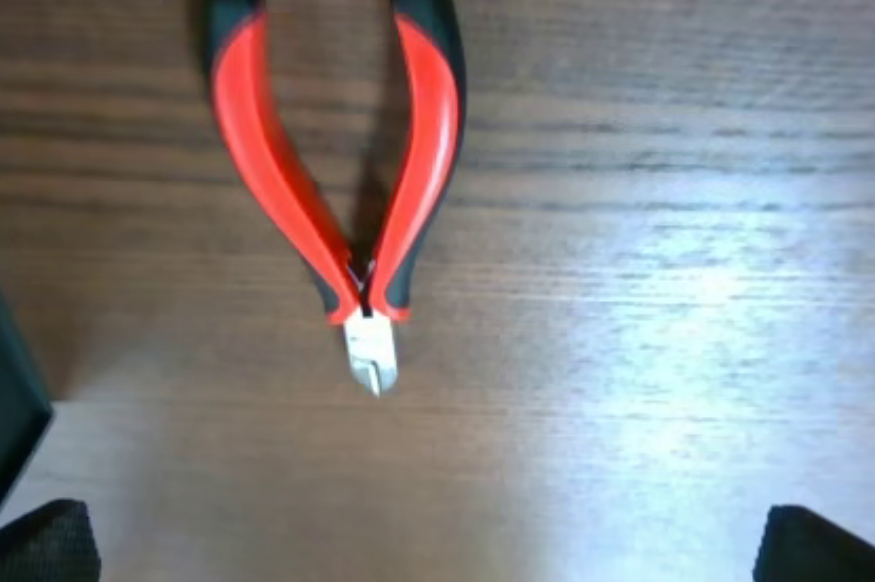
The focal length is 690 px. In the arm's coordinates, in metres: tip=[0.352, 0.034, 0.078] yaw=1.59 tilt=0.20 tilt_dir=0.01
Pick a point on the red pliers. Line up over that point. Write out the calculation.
Red pliers: pixel (363, 294)
Where the gripper would land: (428, 242)
Gap right in the image ≈ -0.015 m
Gap up in the image ≈ -0.017 m
Image right, in the arm's axes = (cos(yaw), sin(yaw)) = (cos(1.59), sin(1.59)) = (-0.019, 1.000)
Image up, in the arm's axes = (-sin(yaw), cos(yaw)) = (-1.000, -0.019)
Move = gap right * image right + gap up * image up = -0.015 * (-0.019, 1.000) + (-0.017) * (-1.000, -0.019) = (0.017, -0.015) m
New position = tip + move = (0.352, 0.034) + (0.017, -0.015) = (0.369, 0.019) m
Distance to move = sqrt(0.017^2 + (-0.015)^2) = 0.023 m
Lined up already (within 0.02 m)? 0.023 >= 0.02, so no
